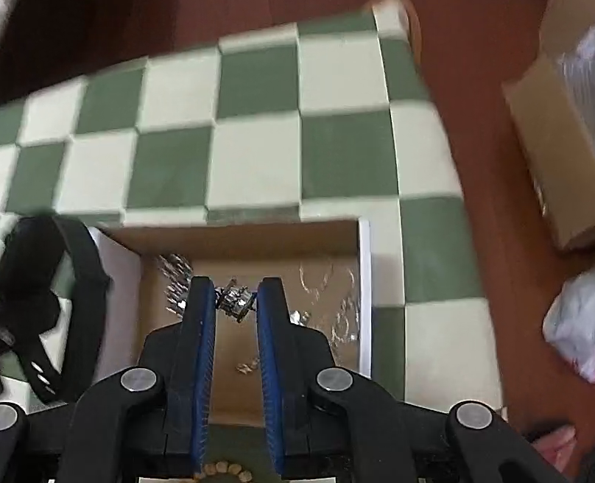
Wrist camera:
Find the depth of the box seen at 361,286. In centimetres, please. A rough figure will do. 25 centimetres, roughly.
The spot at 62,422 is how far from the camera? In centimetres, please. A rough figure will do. 7 centimetres or so.
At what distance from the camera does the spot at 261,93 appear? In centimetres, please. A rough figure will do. Somewhere near 38 centimetres.
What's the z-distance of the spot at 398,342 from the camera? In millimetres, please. Somewhere near 306 millimetres.
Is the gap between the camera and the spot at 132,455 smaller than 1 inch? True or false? false
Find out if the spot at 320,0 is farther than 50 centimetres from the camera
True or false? true
